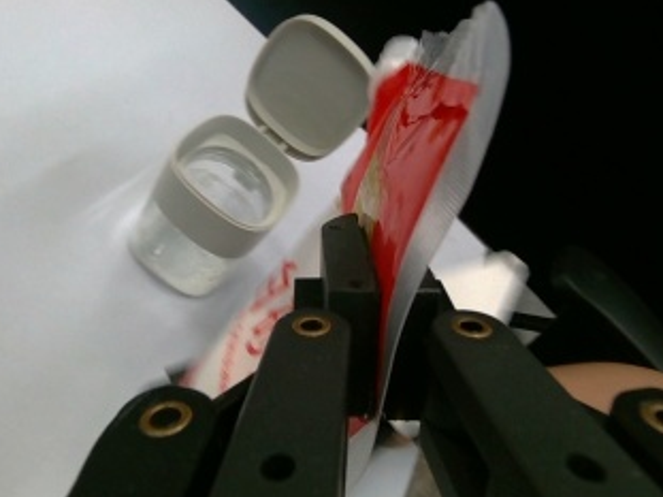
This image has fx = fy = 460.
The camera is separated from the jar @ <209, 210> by 0.25 m.
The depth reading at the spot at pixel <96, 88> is 0.37 m.
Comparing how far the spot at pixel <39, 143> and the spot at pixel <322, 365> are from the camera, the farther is the spot at pixel <39, 143>.
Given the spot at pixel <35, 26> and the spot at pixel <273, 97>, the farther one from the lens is the spot at pixel <35, 26>.
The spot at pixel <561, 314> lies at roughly 0.55 m from the camera.
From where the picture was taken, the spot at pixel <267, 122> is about 0.30 m away.
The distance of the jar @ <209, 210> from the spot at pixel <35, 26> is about 0.26 m.
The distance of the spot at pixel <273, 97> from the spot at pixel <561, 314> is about 0.43 m.
